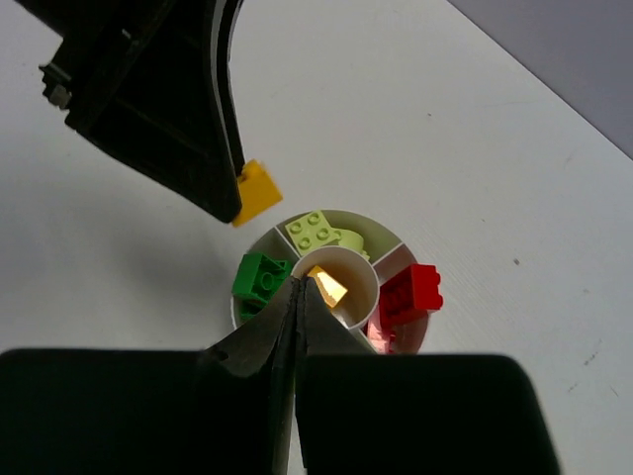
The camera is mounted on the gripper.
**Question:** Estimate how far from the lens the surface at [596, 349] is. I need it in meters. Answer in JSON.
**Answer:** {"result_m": 0.371}

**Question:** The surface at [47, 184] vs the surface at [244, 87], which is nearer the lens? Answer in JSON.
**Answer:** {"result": "surface at [47, 184]"}

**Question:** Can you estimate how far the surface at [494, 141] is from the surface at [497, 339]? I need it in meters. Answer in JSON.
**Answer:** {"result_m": 0.242}

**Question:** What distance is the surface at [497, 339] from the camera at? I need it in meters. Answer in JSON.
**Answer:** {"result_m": 0.372}

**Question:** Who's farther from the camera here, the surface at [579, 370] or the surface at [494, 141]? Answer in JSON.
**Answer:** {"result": "surface at [494, 141]"}

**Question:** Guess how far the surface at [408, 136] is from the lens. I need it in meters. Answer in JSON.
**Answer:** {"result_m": 0.468}

